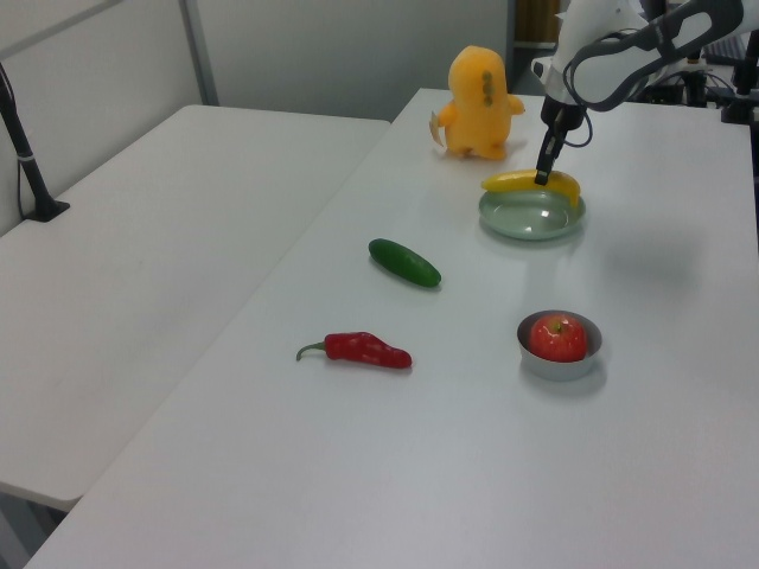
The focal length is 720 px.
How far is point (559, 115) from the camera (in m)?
1.246
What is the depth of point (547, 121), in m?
1.266
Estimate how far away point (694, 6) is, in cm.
95.4
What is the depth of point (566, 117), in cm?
124.5
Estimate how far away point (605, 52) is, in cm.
104.7
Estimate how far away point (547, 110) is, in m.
1.259
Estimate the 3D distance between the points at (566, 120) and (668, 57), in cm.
26.3
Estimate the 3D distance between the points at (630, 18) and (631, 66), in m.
0.128
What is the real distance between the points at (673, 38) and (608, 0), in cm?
16.4
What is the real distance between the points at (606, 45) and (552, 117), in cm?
21.1
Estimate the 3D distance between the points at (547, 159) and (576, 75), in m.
0.219
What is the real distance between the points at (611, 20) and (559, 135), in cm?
21.6
